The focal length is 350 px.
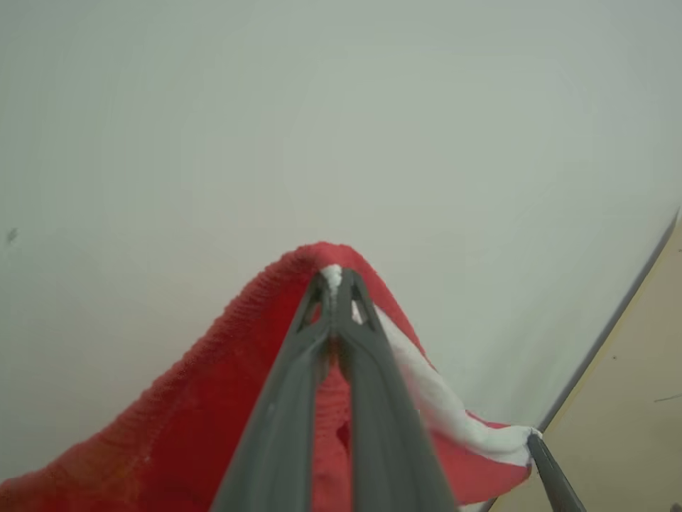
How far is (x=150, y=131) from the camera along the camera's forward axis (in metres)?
0.223

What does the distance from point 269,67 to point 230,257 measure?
0.135 metres

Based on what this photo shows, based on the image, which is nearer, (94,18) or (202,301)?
(94,18)

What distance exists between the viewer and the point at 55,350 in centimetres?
24.1

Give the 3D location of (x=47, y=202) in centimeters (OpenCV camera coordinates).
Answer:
(-19.3, -3.6, 21.8)

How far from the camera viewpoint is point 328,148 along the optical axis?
26.5 cm

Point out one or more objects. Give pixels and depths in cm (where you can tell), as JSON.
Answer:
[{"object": "garment", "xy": [180, 427]}, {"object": "pale wall", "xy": [158, 141], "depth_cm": 22.6}]

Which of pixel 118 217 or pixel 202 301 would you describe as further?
pixel 202 301

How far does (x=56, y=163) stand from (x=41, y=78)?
0.165 feet

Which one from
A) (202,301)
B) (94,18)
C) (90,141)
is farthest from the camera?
(202,301)

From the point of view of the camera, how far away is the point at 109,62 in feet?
0.675

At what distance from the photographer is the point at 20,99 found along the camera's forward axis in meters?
0.196

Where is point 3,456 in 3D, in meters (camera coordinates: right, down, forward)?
(-0.256, 0.152, 0.234)

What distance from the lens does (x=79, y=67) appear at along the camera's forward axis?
0.668 feet

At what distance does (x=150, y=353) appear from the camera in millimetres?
285

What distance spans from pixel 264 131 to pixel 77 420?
27.4cm

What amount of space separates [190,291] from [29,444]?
17.0 cm

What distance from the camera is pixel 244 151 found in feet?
0.788
